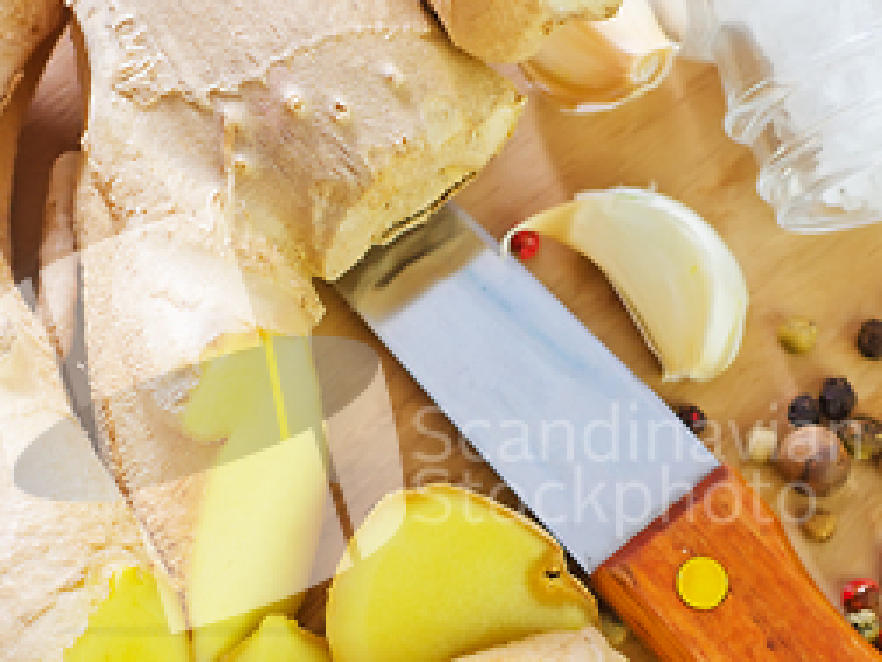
Euclidean the metal knife blade at <526, 383>–the garlic clove at <659, 274> ... 2 centimeters.
breadth of the metal knife blade at <526, 383> ... 2 centimeters.
sensor-to-metal knife blade at <526, 383> distance ... 23 centimeters.
the garlic clove at <659, 274> depth value ... 23 centimeters.
